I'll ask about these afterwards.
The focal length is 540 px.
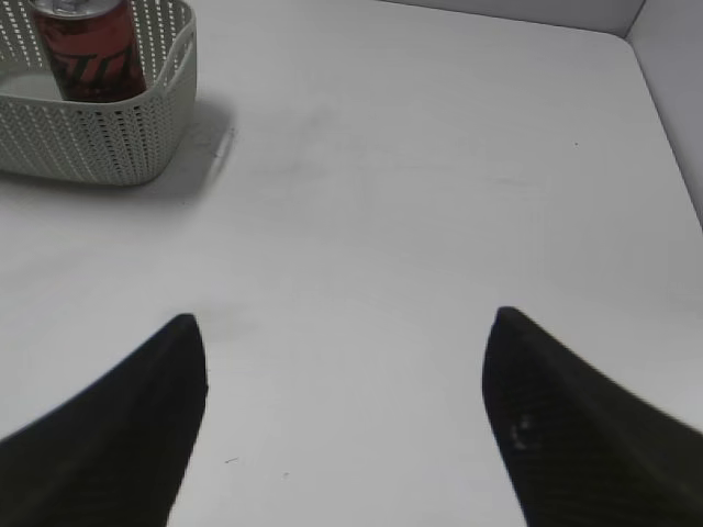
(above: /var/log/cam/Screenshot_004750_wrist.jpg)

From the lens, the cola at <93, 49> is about thirteen inches away.
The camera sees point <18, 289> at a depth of fourteen inches.
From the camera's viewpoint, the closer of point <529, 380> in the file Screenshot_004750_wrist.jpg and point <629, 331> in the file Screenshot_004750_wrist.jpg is point <529, 380> in the file Screenshot_004750_wrist.jpg.
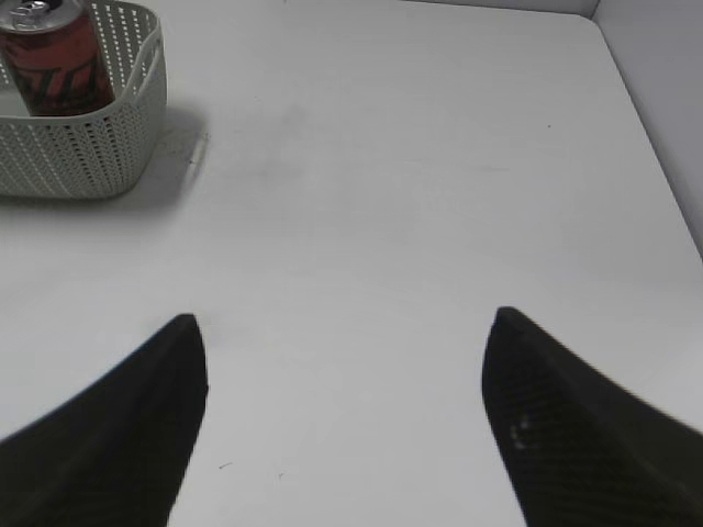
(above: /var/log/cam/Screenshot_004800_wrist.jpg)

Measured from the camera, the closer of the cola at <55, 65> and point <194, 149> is the cola at <55, 65>.
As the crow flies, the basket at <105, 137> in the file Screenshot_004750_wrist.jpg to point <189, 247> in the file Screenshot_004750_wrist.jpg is four inches.
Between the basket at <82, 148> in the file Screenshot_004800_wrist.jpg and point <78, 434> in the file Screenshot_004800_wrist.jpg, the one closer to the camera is point <78, 434> in the file Screenshot_004800_wrist.jpg.
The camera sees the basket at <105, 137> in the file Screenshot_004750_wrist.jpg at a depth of fourteen inches.
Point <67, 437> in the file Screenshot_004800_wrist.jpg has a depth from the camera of three inches.
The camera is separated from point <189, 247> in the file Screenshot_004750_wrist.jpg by fifteen inches.
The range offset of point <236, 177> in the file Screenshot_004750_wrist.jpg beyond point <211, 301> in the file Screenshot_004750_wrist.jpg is three inches.
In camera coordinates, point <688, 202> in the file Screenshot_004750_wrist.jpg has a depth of eighteen inches.
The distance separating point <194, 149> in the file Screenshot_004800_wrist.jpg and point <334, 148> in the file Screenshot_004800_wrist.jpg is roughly five inches.
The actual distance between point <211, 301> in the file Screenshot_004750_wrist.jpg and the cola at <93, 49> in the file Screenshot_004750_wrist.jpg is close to seven inches.
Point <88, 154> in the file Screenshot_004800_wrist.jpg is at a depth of fourteen inches.
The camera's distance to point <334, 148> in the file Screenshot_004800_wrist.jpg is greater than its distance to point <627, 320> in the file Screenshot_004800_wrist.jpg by four inches.
